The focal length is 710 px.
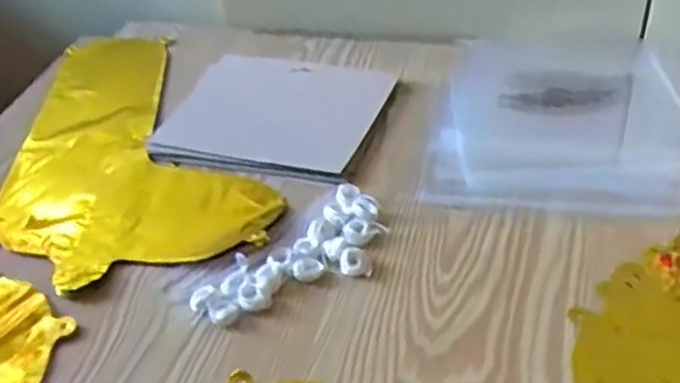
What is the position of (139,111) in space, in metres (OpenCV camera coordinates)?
(-0.212, -0.084, 0.744)

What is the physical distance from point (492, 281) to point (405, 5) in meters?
0.55

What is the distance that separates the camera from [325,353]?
0.46 metres

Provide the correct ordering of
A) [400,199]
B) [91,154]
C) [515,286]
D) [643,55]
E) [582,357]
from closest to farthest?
[582,357] → [515,286] → [400,199] → [91,154] → [643,55]

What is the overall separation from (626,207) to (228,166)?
337mm

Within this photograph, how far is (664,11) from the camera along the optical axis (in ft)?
2.99

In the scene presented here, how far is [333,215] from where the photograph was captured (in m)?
0.56

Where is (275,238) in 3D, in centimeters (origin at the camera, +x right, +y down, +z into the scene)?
(-5.0, 3.6, 54.0)

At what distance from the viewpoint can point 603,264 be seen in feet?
1.66

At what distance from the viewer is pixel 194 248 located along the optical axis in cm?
55.4

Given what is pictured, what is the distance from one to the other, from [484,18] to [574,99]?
31.4 centimetres

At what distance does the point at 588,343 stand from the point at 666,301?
2.71 inches

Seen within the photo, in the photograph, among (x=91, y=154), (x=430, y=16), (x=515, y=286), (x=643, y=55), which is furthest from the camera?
(x=430, y=16)

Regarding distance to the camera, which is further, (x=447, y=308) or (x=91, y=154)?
(x=91, y=154)

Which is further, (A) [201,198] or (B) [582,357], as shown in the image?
(A) [201,198]

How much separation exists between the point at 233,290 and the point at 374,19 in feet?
1.79

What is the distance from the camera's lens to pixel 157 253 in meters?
0.56

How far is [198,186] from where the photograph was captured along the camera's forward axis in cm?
62.5

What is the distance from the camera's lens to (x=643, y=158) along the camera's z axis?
1.987 feet

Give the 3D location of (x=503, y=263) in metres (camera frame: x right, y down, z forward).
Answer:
(0.119, 0.052, 0.519)

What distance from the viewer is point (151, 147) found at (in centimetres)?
67.5

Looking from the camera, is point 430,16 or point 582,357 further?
point 430,16

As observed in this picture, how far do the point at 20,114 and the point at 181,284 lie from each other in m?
0.38
